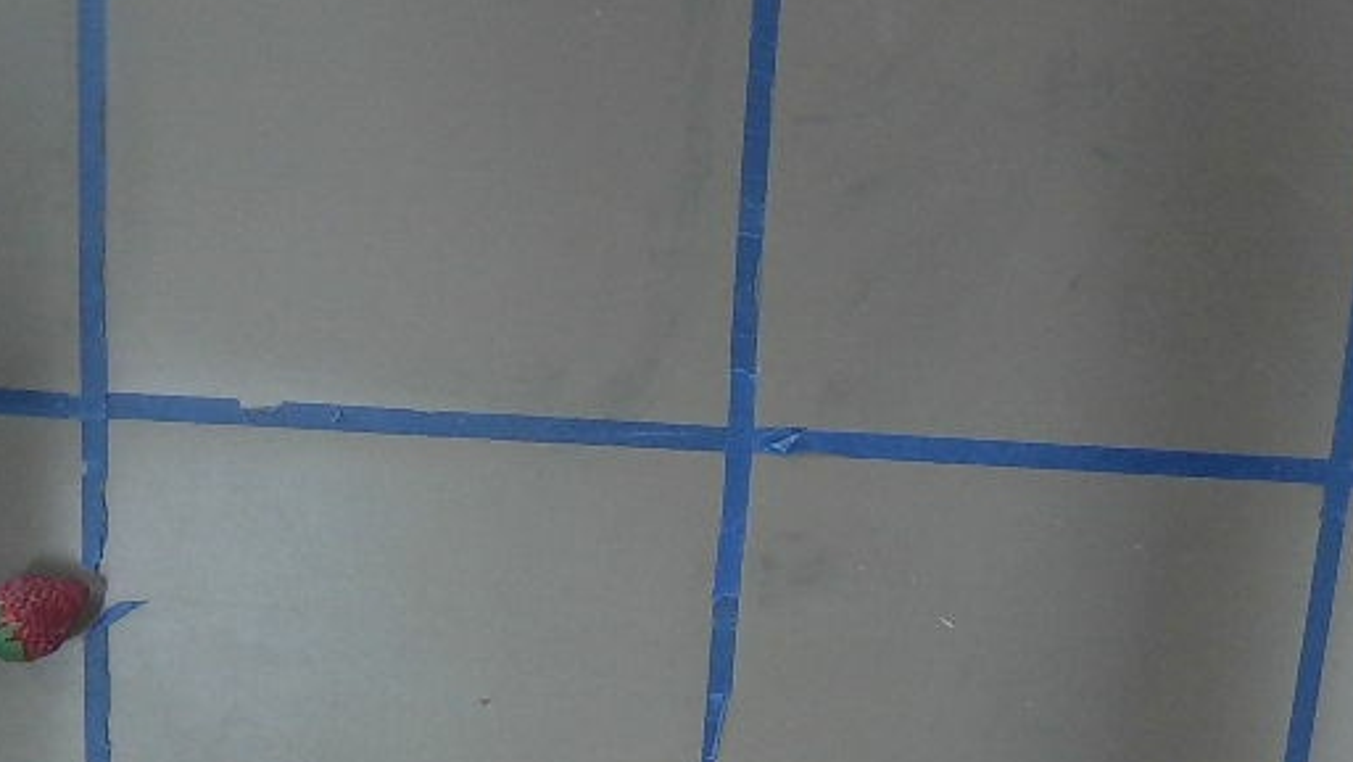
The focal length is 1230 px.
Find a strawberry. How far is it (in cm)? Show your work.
Location: (35, 613)
Endpoints: (35, 576), (35, 657)
Apparent span = 657 - 576 = 81 px
True span ≈ 3.1 cm
Depth = focal length × true span / apparent span = 1230 × 3.1 / 81 = 47.1 cm
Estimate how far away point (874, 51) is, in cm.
44.9
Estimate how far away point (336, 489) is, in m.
0.467
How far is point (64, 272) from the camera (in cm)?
45.2
